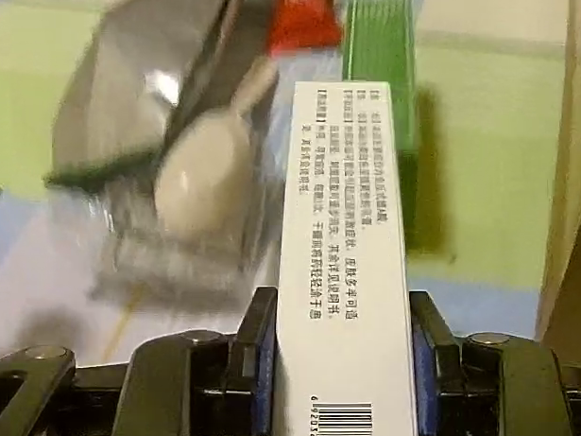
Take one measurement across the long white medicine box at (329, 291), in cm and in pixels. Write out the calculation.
Actual size: about 2.4 cm
Endpoints: (278, 291), (408, 291)
Size in pixels = 408 - 278 = 130 px
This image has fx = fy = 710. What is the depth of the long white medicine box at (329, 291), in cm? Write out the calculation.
Distance from the camera = focal length * actual size / size in pixels = 710 * 2.4 / 130 = 13.1 cm
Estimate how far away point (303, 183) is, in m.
0.15
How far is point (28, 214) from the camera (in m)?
0.31
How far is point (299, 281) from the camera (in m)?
0.13
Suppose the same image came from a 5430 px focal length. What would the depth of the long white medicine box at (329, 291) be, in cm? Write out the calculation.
Distance from the camera = focal length * actual size / size in pixels = 5430 * 2.4 / 130 = 100.2 cm
